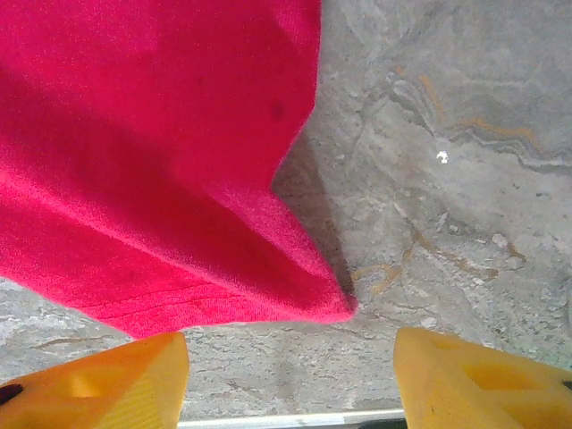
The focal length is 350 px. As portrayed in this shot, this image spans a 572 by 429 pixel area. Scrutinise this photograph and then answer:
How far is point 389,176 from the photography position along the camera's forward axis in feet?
0.339

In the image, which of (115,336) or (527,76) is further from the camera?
(115,336)

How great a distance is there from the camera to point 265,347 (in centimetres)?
14.5

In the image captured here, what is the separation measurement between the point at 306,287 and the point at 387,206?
0.128ft

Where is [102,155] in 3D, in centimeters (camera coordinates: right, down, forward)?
(-5.4, -1.7, 10.1)

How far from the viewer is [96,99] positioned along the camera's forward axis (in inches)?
3.75

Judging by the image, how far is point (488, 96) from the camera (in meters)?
0.090

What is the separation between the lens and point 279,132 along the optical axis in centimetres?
9.8

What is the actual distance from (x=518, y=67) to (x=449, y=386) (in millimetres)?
77

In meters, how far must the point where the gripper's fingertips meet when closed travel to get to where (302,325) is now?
0.045

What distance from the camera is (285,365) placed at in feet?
0.492

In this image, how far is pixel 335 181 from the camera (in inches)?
4.15

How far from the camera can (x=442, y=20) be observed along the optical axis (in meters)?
0.082

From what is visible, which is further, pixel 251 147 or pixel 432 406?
pixel 251 147

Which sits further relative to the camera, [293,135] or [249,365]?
[249,365]

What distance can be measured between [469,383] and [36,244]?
0.133 m

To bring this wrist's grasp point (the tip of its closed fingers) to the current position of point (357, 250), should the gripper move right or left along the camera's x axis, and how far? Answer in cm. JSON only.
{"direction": "right", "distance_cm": 2.3}

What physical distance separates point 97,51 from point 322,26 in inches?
2.29

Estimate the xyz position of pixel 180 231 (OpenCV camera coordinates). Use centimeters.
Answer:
(-3.3, 0.5, 10.9)

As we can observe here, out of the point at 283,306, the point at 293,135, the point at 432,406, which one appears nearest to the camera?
the point at 432,406

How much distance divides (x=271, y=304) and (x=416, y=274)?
5.2 centimetres

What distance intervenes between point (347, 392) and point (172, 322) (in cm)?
8.4

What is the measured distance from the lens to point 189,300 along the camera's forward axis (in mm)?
130

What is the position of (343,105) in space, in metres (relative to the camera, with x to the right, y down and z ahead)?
(0.015, -0.029, 0.094)

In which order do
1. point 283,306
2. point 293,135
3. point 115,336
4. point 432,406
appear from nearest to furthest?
point 432,406 < point 293,135 < point 283,306 < point 115,336

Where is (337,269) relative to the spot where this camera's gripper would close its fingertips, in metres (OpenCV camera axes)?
(0.016, -0.016, 0.029)

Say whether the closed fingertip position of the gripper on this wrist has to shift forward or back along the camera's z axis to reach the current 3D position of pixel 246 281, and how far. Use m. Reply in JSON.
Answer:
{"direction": "forward", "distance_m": 0.023}
